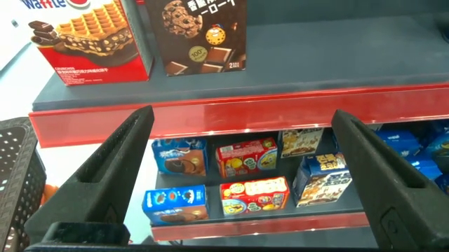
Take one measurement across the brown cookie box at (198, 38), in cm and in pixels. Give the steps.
Physical size ≈ 8.6 cm
Opposite edges: (155, 38), (245, 38)
Apparent size = 245 - 155 = 90 px
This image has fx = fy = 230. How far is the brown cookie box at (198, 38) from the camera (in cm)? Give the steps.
Distance = focal length · physical size / apparent size = 230 · 8.6 / 90 = 22.0 cm
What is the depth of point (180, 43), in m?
0.220
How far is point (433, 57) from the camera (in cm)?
25.1
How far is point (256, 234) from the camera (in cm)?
54.1
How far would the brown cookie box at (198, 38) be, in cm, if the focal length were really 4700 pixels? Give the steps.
Distance = focal length · physical size / apparent size = 4700 · 8.6 / 90 = 449.1 cm
